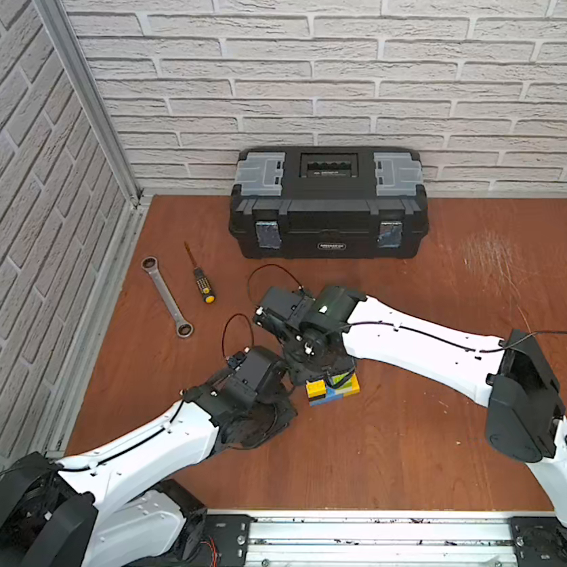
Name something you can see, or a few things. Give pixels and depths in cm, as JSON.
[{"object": "black plastic toolbox", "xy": [287, 202], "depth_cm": 97.0}, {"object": "aluminium base rail", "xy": [294, 547], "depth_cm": 77.1}, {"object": "silver combination wrench", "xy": [183, 328], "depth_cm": 98.6}, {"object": "yellow black screwdriver", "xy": [203, 285], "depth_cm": 102.5}]
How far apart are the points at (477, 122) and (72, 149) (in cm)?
86.6
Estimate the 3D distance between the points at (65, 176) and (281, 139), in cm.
45.9
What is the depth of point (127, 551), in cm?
55.8
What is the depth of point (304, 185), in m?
1.009
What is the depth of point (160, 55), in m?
0.989
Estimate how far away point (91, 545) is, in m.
0.434
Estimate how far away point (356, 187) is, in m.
1.009
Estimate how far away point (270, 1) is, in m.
0.904
